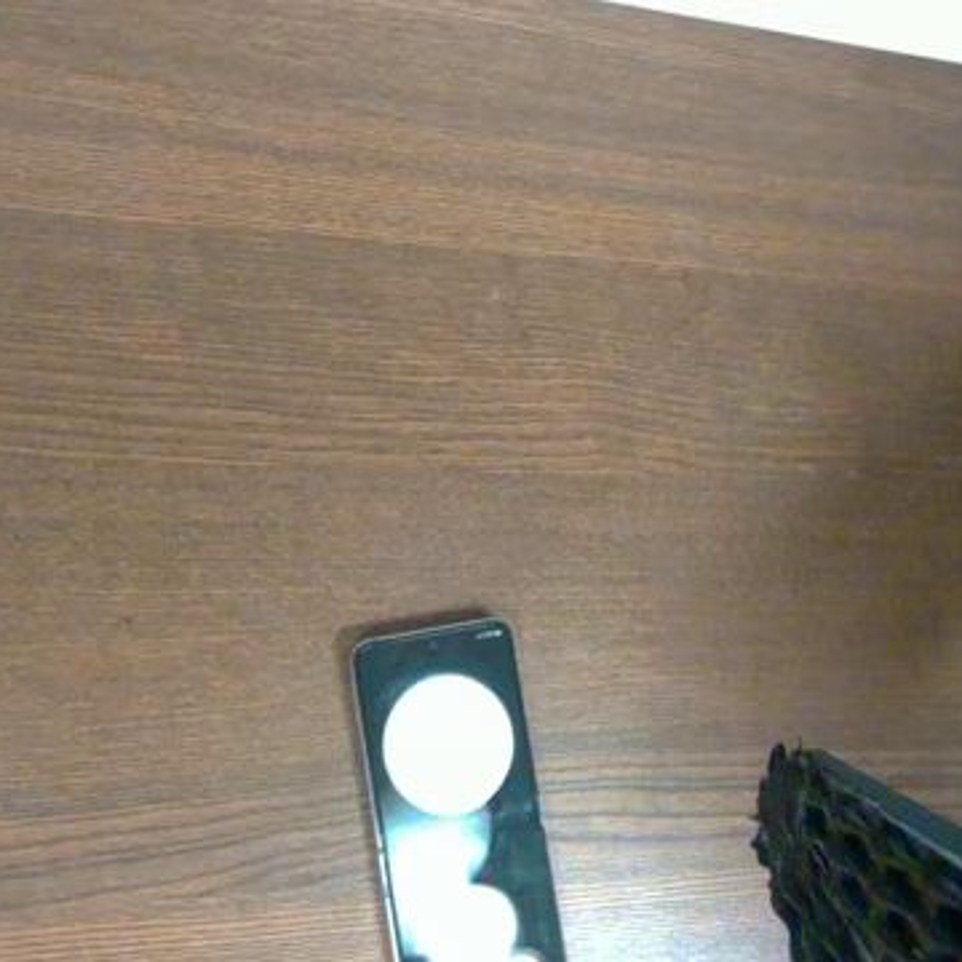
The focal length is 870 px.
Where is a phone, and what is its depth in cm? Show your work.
Pixel: (442, 720)
Edges: (373, 814), (534, 788)
Span in pixels = sqrt((534 - 373)^2 + (814 - 788)^2) = 163 px
Actual span: about 7.0 cm
Distance = focal length * actual span / span in pixels = 870 * 7.0 / 163 = 37.4 cm
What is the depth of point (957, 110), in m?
0.510
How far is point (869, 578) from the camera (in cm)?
43.7
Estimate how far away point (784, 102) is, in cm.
47.7
